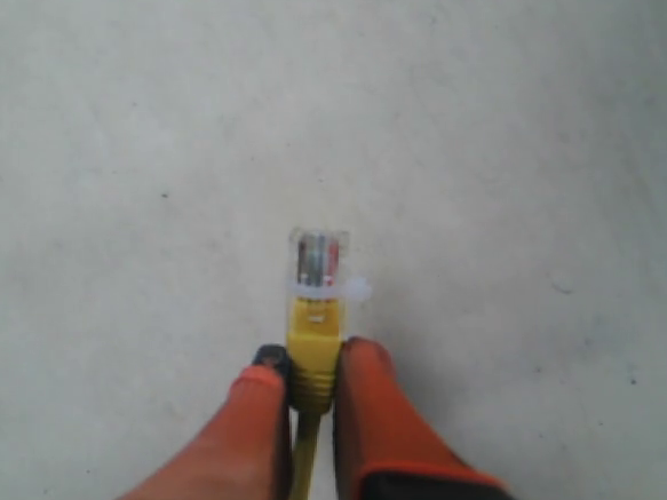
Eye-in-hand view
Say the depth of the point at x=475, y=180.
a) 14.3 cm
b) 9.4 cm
a)

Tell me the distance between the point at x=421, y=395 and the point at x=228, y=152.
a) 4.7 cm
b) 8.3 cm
b)

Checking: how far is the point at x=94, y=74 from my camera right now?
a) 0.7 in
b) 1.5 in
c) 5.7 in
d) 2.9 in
c)

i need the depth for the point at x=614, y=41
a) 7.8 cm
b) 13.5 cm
b)

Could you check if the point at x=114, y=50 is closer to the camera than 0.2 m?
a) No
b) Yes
b)

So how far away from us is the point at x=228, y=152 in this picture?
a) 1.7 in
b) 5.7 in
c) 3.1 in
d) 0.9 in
b)

